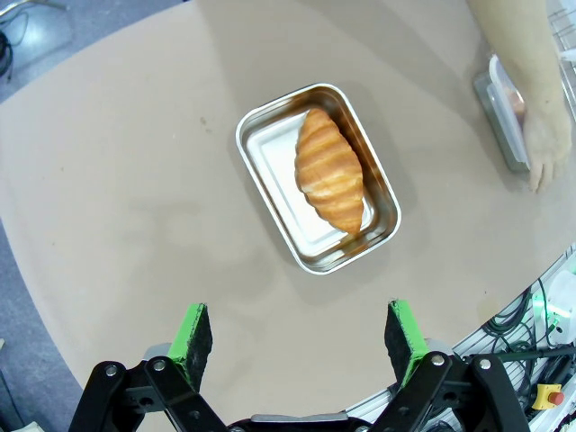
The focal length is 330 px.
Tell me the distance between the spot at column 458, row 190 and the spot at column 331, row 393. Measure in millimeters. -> About 330 mm, straight-line.
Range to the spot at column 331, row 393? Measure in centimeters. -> About 40.1 cm.
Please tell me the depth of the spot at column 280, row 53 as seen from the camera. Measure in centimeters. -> 36.5 cm or so.
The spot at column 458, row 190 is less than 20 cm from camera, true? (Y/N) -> N
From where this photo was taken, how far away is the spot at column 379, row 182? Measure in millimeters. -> Maybe 343 mm.
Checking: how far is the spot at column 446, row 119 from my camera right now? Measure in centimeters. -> Roughly 40.2 cm.
